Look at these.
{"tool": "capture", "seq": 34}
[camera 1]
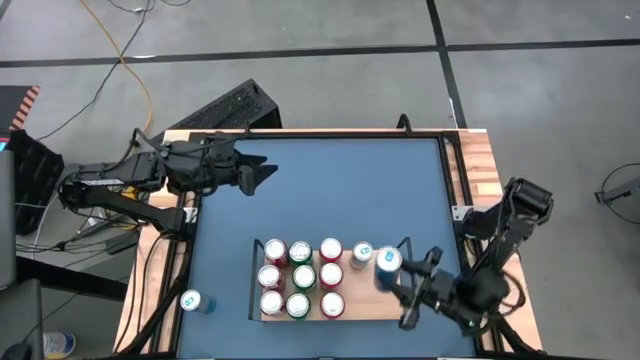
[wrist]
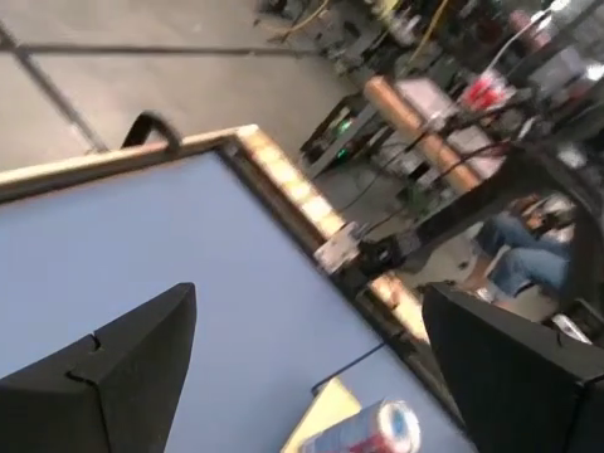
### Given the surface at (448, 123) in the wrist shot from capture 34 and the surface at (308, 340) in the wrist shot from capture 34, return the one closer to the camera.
the surface at (308, 340) in the wrist shot from capture 34

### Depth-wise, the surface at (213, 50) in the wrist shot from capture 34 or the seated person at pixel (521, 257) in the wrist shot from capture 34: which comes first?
the seated person at pixel (521, 257) in the wrist shot from capture 34

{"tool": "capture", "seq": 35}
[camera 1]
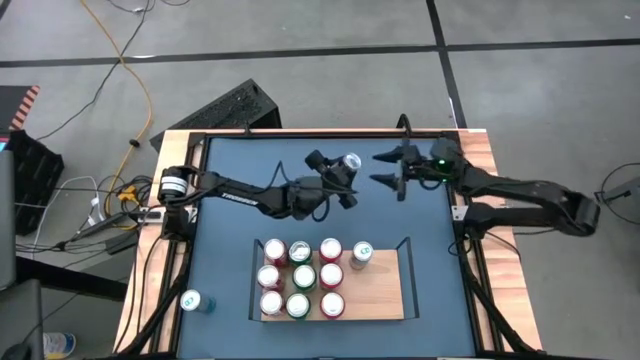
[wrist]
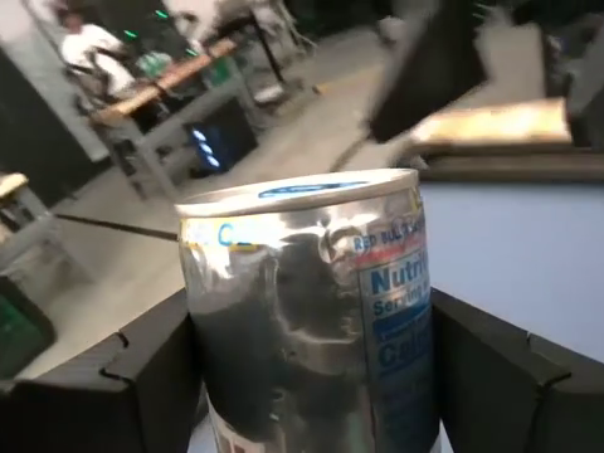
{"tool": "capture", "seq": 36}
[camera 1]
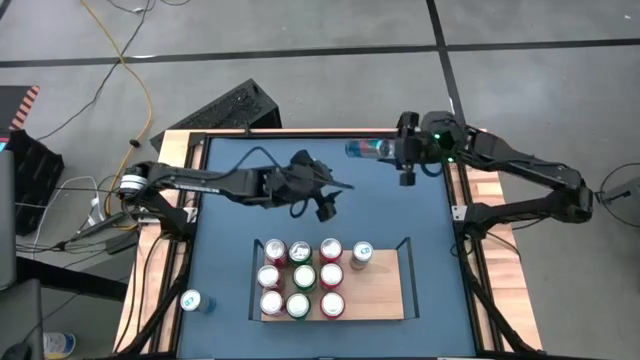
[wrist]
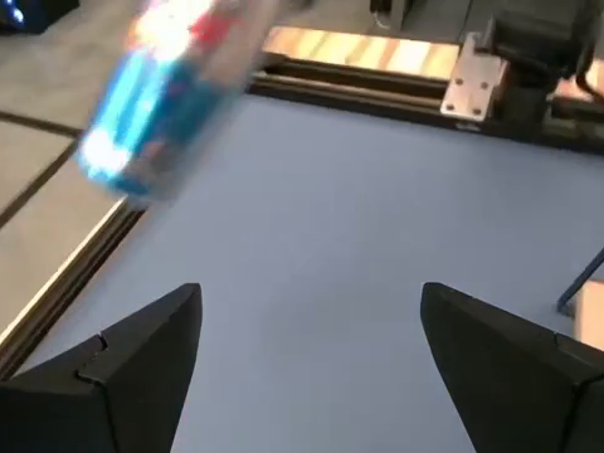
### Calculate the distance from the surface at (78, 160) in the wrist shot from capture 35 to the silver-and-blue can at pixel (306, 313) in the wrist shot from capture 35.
approx. 4.44 metres

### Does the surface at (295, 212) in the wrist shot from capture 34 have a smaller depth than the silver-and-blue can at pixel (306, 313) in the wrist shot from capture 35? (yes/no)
no

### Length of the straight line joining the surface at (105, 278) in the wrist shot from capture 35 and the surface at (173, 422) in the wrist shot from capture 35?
approx. 2.76 metres

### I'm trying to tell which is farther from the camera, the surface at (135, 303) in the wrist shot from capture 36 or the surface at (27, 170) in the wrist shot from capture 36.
the surface at (27, 170) in the wrist shot from capture 36

